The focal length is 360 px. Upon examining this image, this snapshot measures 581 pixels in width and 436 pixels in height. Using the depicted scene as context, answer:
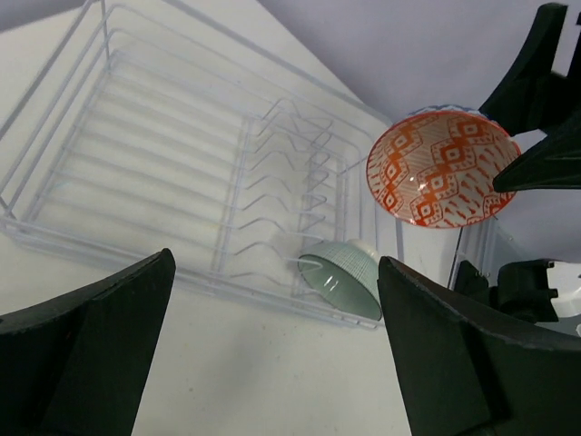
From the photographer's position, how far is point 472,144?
26.8cm

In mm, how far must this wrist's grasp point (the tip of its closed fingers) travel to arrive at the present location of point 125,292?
61

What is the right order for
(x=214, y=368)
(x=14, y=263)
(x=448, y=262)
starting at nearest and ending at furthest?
(x=14, y=263), (x=214, y=368), (x=448, y=262)

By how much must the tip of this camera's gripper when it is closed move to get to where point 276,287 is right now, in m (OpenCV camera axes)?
(-0.010, 0.067, 0.299)

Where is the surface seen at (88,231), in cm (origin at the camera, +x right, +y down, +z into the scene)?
(-20.8, 1.1, 36.5)

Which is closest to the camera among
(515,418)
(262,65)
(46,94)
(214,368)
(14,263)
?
(515,418)

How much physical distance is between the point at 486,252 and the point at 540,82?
0.529 metres

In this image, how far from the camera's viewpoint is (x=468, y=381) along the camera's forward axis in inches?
2.88

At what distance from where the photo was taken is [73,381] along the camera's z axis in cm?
8.2

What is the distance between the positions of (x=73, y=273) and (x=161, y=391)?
0.141 m

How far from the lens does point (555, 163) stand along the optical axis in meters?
0.246

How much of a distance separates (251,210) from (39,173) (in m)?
0.239

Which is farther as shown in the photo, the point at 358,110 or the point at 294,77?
the point at 358,110

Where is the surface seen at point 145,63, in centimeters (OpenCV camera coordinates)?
(-19.9, -21.8, 48.8)

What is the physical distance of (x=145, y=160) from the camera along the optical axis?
0.430 m

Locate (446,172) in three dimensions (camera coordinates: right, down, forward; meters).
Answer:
(0.129, -0.039, 0.290)

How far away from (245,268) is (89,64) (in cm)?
32.4

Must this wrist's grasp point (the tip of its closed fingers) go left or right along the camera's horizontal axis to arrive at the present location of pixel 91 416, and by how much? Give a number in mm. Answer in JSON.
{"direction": "left", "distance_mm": 44}

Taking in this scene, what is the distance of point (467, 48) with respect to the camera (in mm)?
608

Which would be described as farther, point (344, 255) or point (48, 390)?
point (344, 255)

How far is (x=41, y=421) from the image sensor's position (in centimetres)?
7.4

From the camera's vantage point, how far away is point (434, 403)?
0.297 ft

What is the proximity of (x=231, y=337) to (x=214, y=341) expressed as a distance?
0.019 meters

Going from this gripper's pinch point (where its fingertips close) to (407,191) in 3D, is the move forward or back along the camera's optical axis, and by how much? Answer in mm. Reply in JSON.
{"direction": "forward", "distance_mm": 158}

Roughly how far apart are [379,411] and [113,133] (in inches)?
18.88

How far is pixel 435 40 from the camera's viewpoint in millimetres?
620
